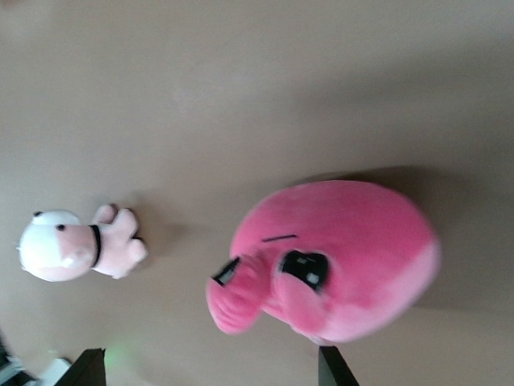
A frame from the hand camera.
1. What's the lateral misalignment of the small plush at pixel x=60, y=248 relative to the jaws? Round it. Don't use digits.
left twenty-four centimetres
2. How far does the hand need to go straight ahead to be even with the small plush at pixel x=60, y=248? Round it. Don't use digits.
thirty-seven centimetres
